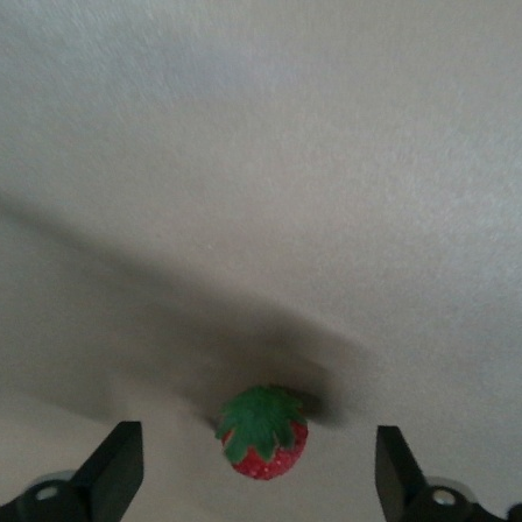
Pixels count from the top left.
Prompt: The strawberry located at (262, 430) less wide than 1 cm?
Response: Nope

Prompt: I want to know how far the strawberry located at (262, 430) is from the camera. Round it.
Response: About 15 cm

